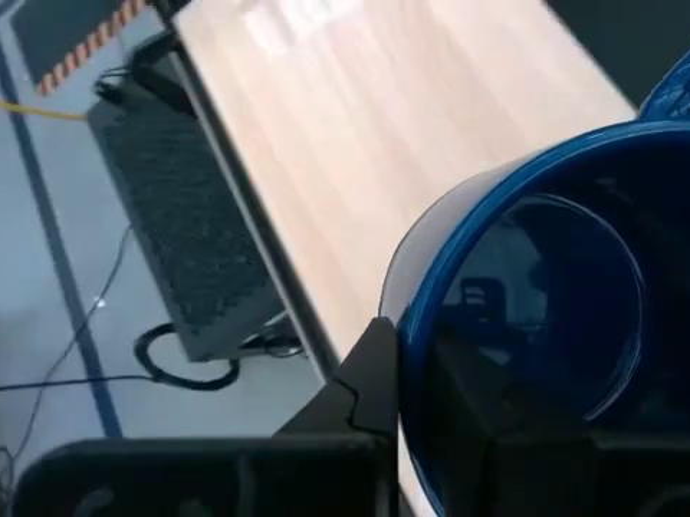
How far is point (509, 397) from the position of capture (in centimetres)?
6.7

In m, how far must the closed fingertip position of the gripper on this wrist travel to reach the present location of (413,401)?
0.022

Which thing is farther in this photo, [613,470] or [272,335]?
[272,335]

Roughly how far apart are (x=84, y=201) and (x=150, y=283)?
47.5cm

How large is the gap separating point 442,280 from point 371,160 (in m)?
0.201

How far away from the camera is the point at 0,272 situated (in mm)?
1886

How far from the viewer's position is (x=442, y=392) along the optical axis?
3.13 inches

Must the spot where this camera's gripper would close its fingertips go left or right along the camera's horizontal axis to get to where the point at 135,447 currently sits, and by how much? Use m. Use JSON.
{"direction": "left", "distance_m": 0.031}

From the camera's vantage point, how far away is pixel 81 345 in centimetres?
166.5

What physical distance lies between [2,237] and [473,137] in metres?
2.197

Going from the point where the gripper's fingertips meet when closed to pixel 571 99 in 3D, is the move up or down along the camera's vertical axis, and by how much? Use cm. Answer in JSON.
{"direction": "up", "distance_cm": 10.4}

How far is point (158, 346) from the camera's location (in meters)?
1.323

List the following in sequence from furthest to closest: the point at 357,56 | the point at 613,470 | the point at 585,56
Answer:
1. the point at 357,56
2. the point at 585,56
3. the point at 613,470

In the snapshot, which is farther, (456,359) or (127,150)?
(127,150)

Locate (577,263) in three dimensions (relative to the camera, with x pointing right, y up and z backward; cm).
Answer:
(7.8, -0.2, -15.1)

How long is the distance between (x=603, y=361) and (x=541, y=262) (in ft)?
0.129

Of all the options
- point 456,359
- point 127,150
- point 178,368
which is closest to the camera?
point 456,359

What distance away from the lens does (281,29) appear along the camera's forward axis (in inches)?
12.70

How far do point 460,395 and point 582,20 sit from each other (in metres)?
0.403

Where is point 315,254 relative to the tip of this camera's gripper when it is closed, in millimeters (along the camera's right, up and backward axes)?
(-33, 22, -174)

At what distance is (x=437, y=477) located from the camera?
8.4 cm

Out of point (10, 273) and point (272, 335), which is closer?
point (272, 335)

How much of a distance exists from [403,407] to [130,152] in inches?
38.66

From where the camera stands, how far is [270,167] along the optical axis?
0.305 metres

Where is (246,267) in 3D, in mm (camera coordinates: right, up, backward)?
(-164, -16, -793)

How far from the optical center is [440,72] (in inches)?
10.69

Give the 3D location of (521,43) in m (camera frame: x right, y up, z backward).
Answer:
(0.099, 0.120, -0.255)
